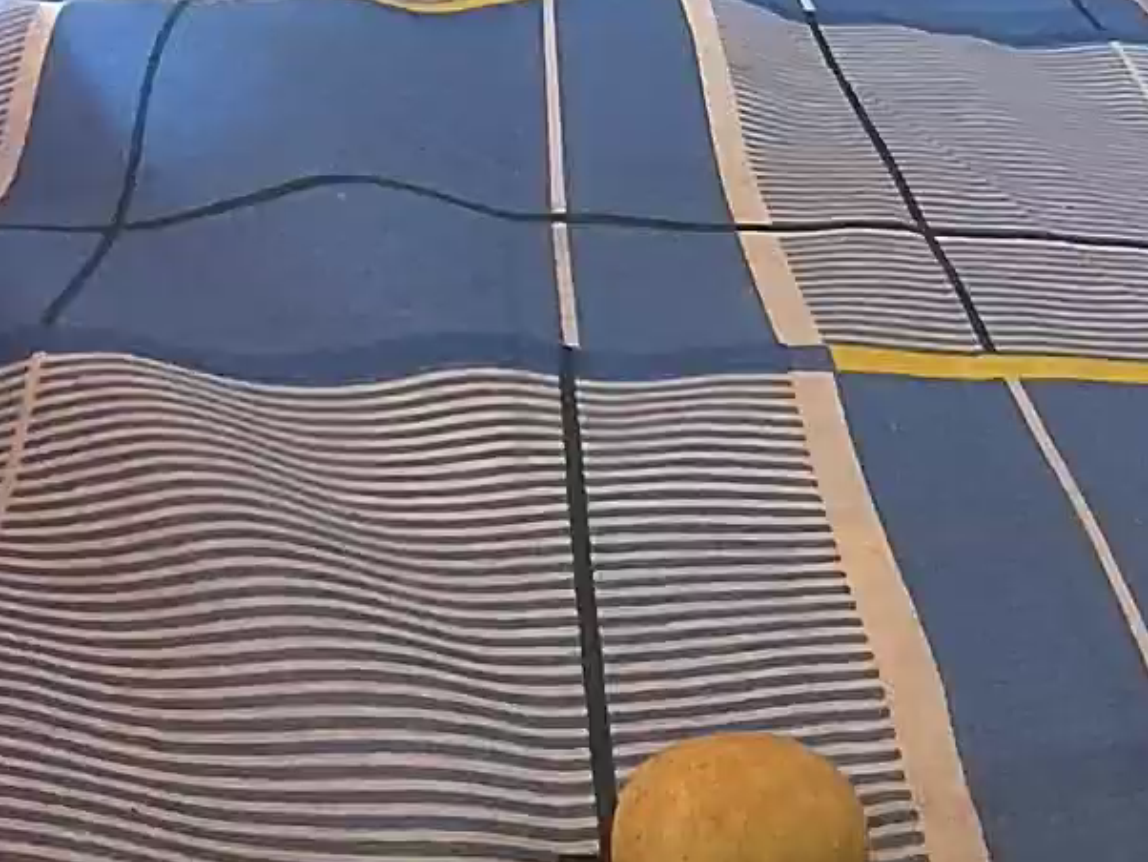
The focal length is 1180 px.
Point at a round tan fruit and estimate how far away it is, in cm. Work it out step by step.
Pixel: (737, 830)
Endpoints: (611, 847), (866, 847)
Size in pixels = 866 - 611 = 255 px
Actual size ≈ 2.5 cm
Distance from the camera = focal length · actual size / size in pixels = 1180 · 2.5 / 255 = 11.6 cm
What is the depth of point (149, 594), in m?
0.147
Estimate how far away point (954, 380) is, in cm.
20.1
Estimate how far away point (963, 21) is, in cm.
31.2
